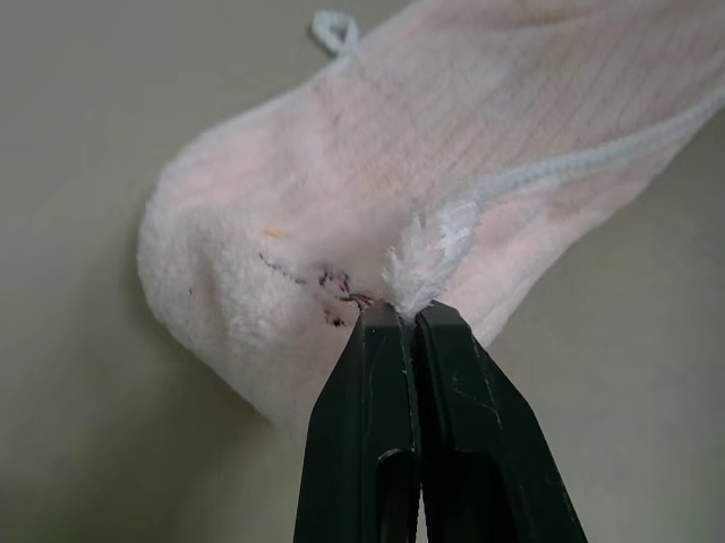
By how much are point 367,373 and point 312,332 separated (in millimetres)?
51

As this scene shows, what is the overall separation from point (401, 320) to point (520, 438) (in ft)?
0.096

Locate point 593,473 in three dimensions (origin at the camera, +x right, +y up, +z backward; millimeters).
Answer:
(85, -74, -163)

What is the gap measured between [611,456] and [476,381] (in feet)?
0.445

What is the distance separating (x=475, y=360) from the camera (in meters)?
0.071

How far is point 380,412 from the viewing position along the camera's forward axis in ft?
0.204

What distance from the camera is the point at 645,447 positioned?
168mm

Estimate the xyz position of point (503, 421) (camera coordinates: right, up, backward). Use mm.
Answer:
(20, -21, -62)

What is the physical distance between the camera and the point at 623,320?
19.2cm

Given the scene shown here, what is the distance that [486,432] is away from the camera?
61 millimetres

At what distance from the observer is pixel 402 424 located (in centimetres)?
6.1

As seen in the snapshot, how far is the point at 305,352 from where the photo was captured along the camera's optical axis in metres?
0.114

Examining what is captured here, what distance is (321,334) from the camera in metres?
0.116

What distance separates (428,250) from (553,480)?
45mm

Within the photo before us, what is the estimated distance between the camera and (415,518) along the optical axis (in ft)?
0.200

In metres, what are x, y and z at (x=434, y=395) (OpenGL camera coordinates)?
(0.011, -0.018, -0.066)
